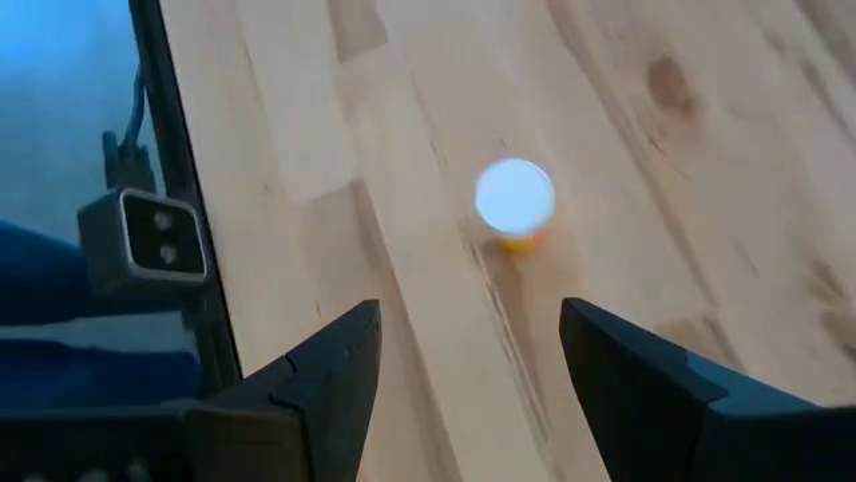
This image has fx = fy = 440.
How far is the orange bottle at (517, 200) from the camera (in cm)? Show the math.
Physical span ≈ 2.7 cm
Edge pixels: (491, 228), (546, 172)
Span in pixels = √((546 - 491)² + (228 - 172)²) = 78 px
Distance from the camera = focal length × physical span / span in pixels = 440 × 2.7 / 78 = 15.2 cm
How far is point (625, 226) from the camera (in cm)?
19.6
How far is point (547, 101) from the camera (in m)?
0.213
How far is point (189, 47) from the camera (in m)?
0.266
